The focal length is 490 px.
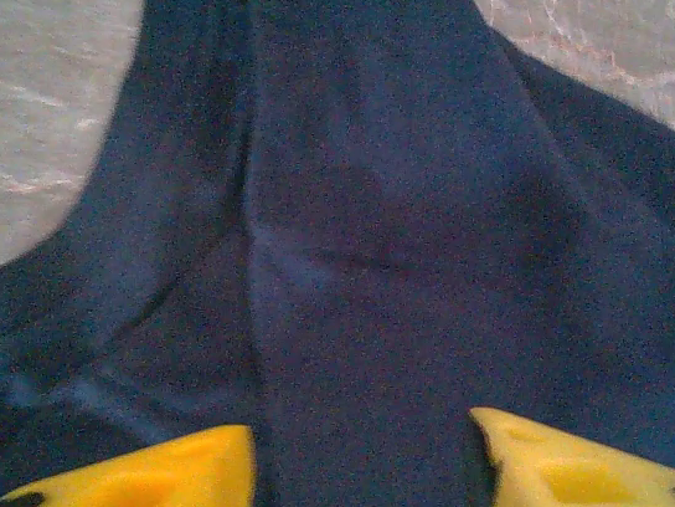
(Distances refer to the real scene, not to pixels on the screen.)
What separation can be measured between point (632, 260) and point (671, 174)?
4.1cm

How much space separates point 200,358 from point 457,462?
11.7 centimetres

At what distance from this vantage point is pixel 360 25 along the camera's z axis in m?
0.19

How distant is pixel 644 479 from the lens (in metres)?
0.06

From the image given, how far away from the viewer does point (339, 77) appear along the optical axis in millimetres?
187

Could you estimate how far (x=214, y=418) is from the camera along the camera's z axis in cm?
19.3

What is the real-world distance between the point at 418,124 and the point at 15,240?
0.16 metres

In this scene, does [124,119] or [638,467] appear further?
[124,119]

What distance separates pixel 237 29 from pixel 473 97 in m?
0.10

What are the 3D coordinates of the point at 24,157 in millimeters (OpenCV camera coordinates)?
(-112, -34, 176)

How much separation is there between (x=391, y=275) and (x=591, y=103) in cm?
11.1

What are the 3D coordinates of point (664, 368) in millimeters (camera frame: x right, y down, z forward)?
(145, 51, 211)

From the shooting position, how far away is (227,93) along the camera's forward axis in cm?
18.3

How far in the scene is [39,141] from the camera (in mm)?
176

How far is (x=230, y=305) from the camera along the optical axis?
19.0 cm

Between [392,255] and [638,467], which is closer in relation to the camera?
[638,467]

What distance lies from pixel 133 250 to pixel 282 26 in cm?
10.0

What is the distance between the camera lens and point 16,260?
0.582 ft

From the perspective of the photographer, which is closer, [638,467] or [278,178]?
[638,467]

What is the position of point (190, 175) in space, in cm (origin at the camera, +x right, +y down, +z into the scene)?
(-5.5, -2.9, 18.4)

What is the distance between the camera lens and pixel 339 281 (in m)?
0.20
